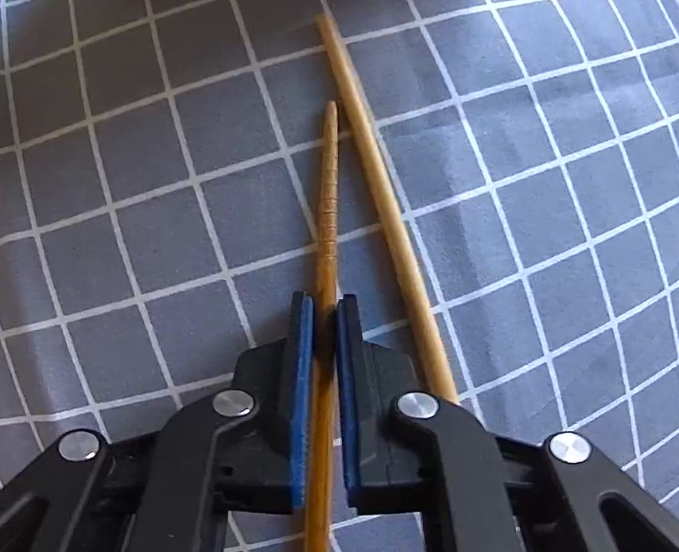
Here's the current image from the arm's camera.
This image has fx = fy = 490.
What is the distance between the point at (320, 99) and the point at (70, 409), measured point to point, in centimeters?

11.9

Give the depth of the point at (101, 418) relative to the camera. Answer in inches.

5.1

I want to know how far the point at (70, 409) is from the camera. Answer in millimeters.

128

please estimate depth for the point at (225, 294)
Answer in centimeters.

13.1

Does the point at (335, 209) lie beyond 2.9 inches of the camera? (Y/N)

Y.

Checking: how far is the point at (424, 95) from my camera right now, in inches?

5.3

